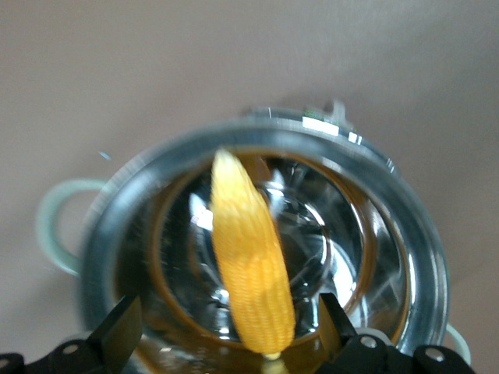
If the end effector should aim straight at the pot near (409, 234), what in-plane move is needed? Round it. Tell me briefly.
About 4 inches to the right and 1 inch up.
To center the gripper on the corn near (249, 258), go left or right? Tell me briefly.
Right, that's it.
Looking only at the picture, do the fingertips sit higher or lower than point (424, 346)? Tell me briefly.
In the picture, the fingertips appear higher than point (424, 346).
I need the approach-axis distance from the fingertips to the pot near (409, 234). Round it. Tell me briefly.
About 1 inch, forward only.
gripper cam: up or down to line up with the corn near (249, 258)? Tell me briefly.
Shift up.
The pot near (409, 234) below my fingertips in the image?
No.
